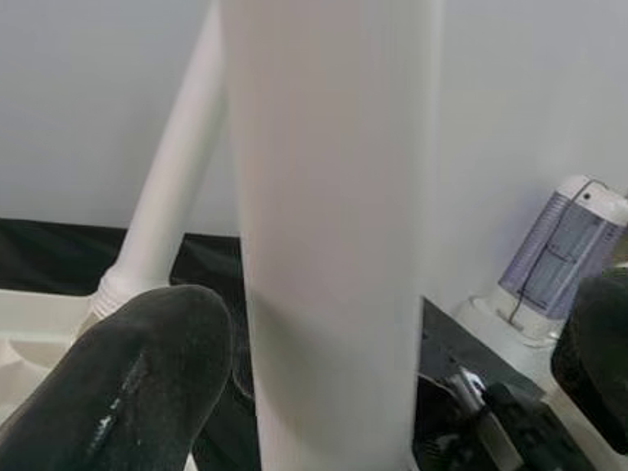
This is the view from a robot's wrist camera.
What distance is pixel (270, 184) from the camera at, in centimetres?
Looks like 9.7 cm.
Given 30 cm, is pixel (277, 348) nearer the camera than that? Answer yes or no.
yes
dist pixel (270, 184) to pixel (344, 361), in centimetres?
Looks like 3.5 cm.
